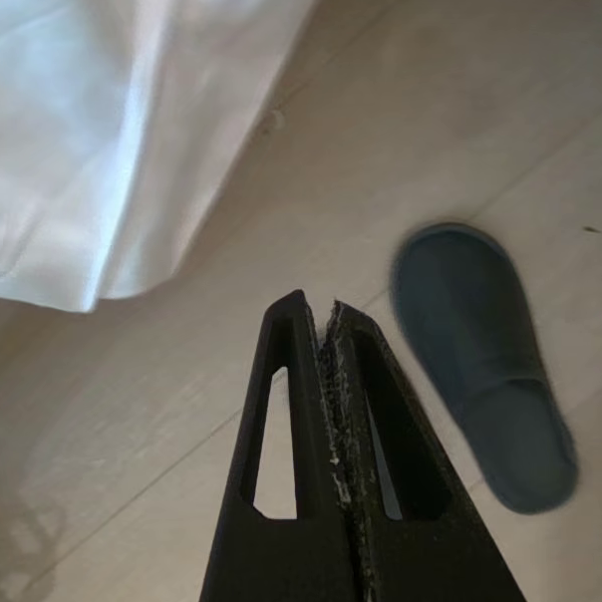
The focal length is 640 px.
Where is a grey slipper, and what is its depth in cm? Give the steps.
Location: (483, 363)
Edge pixels: (422, 229), (560, 505)
Span in pixels = sqrt((560 - 422)^2 + (505 - 229)^2) = 309 px
Physical span ≈ 29.2 cm
Depth = focal length * physical span / span in pixels = 640 * 29.2 / 309 = 60.5 cm
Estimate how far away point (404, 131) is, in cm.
59.3
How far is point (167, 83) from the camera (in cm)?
13.3
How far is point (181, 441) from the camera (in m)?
0.661
